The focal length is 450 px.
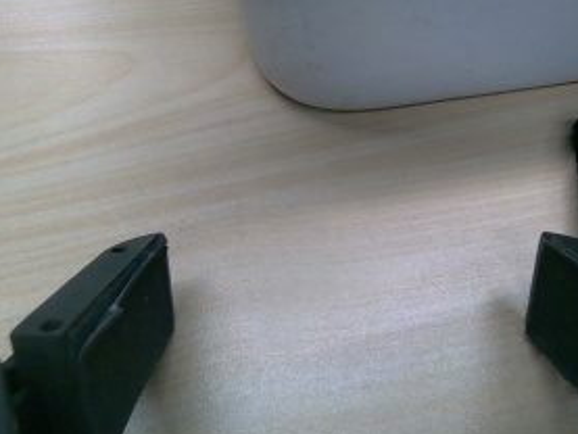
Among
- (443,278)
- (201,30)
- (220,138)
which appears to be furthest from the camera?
(201,30)

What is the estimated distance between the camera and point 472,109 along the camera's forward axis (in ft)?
0.43

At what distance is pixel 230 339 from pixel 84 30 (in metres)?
0.12

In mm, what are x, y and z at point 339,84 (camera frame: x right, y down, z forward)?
(13, -35, 119)

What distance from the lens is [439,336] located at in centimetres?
9.9

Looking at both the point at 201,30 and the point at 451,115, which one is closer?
the point at 451,115

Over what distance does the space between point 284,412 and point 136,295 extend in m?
0.04

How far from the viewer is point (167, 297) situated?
0.288 ft

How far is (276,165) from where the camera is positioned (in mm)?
124

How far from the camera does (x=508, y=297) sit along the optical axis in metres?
0.10

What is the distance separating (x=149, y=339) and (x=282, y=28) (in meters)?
0.07

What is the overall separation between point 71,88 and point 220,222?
0.07m

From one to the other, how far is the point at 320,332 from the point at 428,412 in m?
0.03

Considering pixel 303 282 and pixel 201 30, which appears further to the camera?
pixel 201 30

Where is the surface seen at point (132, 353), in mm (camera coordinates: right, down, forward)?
(-25, 22, 72)

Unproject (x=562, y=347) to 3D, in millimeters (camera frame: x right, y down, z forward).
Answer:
(48, 23, 77)

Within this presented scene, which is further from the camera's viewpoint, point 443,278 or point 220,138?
point 220,138

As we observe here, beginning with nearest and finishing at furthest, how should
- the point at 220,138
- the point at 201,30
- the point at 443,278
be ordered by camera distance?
the point at 443,278 → the point at 220,138 → the point at 201,30

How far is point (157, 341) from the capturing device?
0.08 metres

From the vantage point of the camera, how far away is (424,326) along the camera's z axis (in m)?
0.10

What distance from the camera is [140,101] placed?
13.6 centimetres

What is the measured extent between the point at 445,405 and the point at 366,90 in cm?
8.0

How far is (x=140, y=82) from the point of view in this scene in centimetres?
14.0
